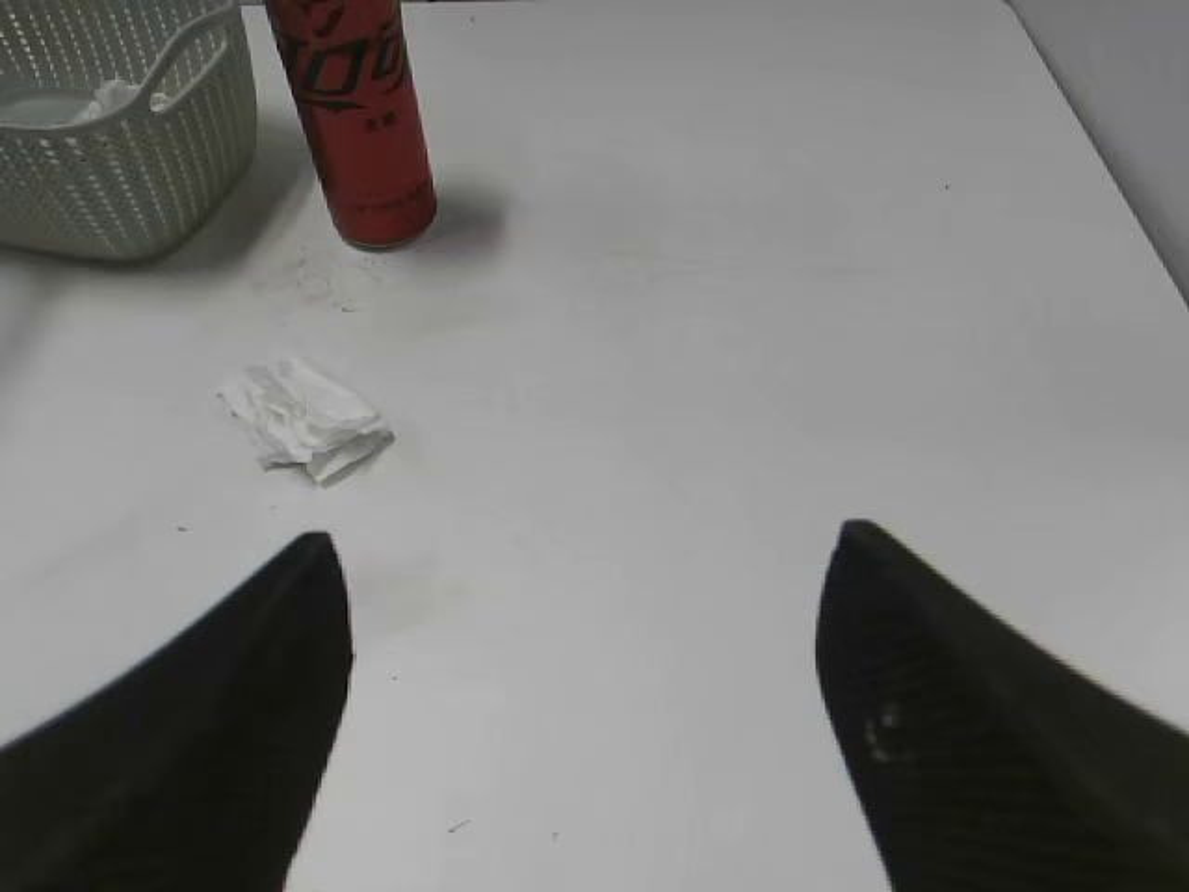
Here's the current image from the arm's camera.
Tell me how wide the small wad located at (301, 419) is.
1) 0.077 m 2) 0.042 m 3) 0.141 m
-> 2)
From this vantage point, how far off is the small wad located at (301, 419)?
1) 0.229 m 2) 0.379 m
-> 2)
